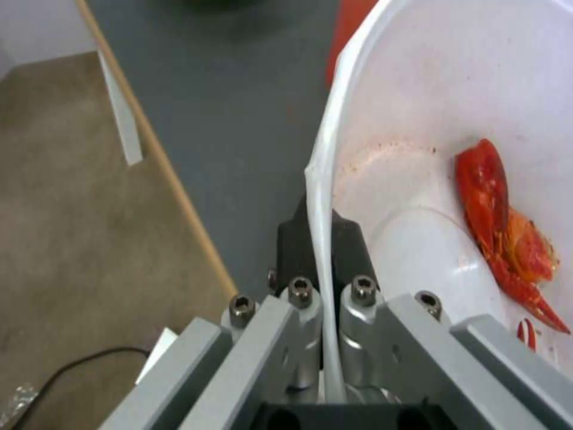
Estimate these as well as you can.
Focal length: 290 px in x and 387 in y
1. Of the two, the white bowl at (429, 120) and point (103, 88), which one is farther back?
Point (103, 88)
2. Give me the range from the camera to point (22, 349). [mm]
Around 744 mm
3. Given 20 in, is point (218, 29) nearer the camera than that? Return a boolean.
True
